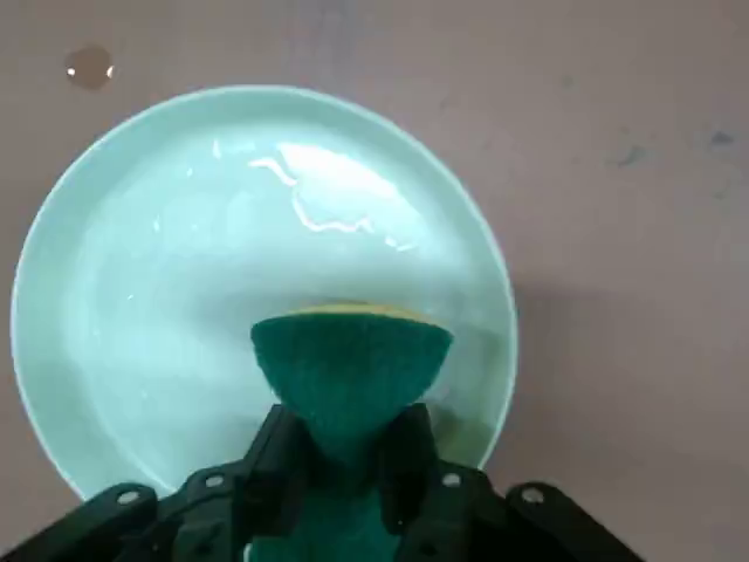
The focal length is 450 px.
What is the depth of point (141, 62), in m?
0.17
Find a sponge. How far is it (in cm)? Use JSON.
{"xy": [344, 365], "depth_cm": 12.6}
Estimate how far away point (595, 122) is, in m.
0.17
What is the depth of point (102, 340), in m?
0.18
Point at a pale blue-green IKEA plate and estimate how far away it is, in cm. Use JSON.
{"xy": [238, 205], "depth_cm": 17.2}
